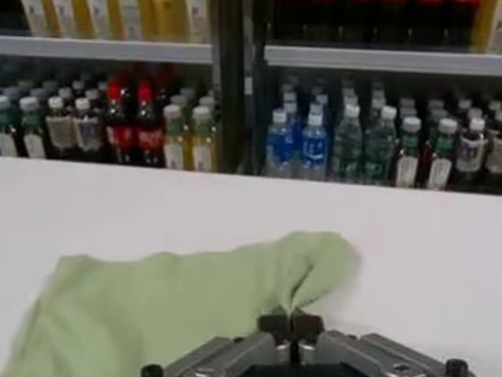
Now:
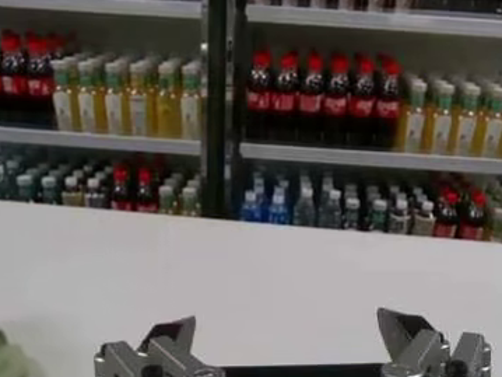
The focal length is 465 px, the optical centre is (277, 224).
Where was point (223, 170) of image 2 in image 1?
[242, 84]
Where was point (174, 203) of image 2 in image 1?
[184, 128]
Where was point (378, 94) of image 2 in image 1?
out of view
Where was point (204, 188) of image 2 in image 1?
[220, 109]
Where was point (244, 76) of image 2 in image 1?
out of view
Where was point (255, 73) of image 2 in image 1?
out of view
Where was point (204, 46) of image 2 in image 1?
out of view
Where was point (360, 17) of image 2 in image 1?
out of view
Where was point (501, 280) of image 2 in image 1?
out of view
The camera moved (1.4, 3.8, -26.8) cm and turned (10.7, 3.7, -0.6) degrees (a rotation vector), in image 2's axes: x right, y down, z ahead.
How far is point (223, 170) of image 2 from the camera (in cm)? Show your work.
Match in image 1: (242, 84)
Lens distortion: small
Corrected for the turn = (242, 84) rotated by (-10.7, -3.7, 0.6) degrees = (214, 174)
Shift in x = 214 - 223 = -9 px, too small to triangulate
Depth by eye ~ 123.9 cm
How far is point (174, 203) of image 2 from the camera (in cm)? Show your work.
Match in image 1: (184, 128)
Lens distortion: small
Corrected for the turn = (184, 128) rotated by (-10.7, -3.7, 0.6) degrees = (155, 214)
Shift in x = 155 - 174 = -19 px
Pixels from centre = 155 - 277 = -122 px
Depth = (focal length * move right - pixels from centre * move ahead) / shift = (465 * 1.4 - (-122) * (-26.8)) / (-19) = (651 - 3269.6) / (-19) = -2618.6 / (-19) = 137.8 cm
